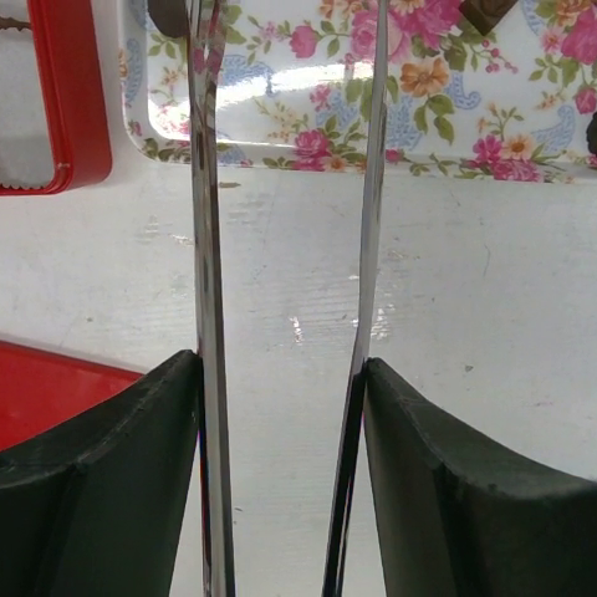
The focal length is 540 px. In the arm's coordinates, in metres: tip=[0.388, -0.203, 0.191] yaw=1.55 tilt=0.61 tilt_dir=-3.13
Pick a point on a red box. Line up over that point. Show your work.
Red box: pixel (86, 101)
Where the gripper would land: (299, 250)
Offset right in the picture ≈ -0.109 m
Offset up in the picture ≈ 0.081 m
Picture right, in the arm's axes = (cos(yaw), sin(yaw)) = (cos(1.55), sin(1.55)) = (0.021, 1.000)
Picture up, in the arm's axes = (-sin(yaw), cos(yaw)) = (-1.000, 0.021)
Move = offset right × picture right + offset up × picture up = -0.109 × (0.021, 1.000) + 0.081 × (-1.000, 0.021) = (-0.083, -0.107) m
Goal = tip + move = (0.388, -0.203) + (-0.083, -0.107) = (0.305, -0.310) m
Length of the move = √((-0.083)² + (-0.107)²) = 0.135 m
Lined up to begin with (within 0.02 m)? 0.135 ≥ 0.02, so no
